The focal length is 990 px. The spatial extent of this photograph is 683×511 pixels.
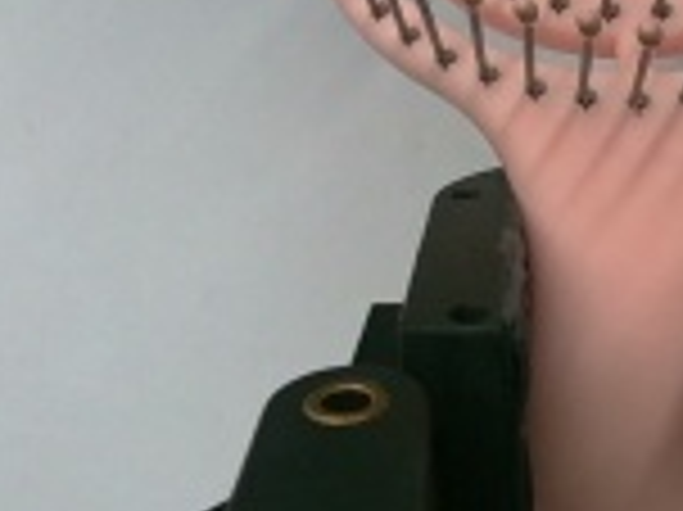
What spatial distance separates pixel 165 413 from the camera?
7.05 inches

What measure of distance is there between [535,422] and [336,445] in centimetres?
2.8

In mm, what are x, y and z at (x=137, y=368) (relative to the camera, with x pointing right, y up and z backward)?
(-35, -20, -186)

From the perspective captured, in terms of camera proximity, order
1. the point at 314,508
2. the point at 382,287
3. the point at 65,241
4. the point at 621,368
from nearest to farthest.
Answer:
the point at 314,508 < the point at 621,368 < the point at 382,287 < the point at 65,241

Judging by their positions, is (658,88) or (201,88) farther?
(201,88)

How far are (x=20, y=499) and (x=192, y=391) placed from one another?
0.04 meters

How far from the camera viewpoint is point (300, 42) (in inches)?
8.18

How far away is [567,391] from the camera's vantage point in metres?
0.09

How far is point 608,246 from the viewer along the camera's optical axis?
9.5 cm

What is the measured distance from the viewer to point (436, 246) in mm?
94

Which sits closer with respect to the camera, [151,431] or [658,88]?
[658,88]

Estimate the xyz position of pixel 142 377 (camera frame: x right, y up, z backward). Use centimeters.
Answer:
(-3.4, -2.2, -18.5)

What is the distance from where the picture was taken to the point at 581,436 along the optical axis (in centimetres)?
9.1

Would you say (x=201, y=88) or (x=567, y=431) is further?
(x=201, y=88)

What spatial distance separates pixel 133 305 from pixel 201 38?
0.203ft

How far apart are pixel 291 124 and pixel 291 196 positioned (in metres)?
0.02

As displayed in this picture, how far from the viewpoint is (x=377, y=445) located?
0.07m

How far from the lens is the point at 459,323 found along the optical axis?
82 mm

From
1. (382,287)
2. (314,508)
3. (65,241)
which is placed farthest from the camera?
(65,241)

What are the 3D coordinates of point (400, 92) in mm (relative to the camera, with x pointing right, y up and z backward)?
(12, 31, -190)

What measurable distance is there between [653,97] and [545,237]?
18 millimetres

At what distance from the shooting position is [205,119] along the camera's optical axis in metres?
0.21
